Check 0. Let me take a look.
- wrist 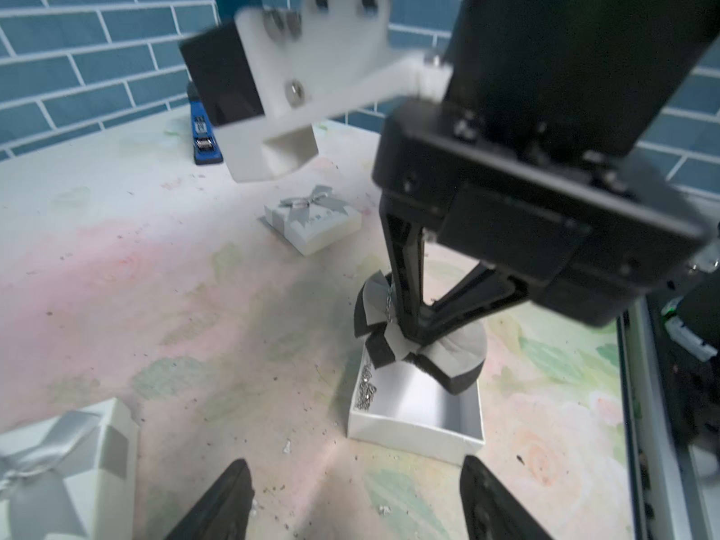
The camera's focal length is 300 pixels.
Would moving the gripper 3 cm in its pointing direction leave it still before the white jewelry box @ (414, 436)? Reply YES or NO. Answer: YES.
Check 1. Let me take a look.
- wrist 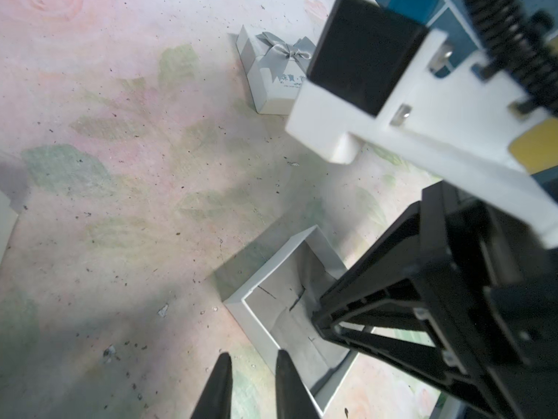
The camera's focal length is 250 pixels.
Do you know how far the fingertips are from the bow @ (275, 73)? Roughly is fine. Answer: Measured at the fingertips, my distance to the bow @ (275, 73) is 20 cm.
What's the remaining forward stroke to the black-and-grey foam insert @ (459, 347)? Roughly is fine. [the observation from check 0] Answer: Only counting the approach direction, the black-and-grey foam insert @ (459, 347) is forward of the fingertip plane by 5 cm.
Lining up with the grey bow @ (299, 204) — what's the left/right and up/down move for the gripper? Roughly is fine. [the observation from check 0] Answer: The horizontal and vertical correction to target the grey bow @ (299, 204) is 5 cm to the left and 2 cm up.
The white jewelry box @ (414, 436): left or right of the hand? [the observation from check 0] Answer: Horizontally, the white jewelry box @ (414, 436) is offset from the gripper to the right.
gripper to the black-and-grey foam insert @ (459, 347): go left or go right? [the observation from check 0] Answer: Measured against the claw, the black-and-grey foam insert @ (459, 347) lies right.
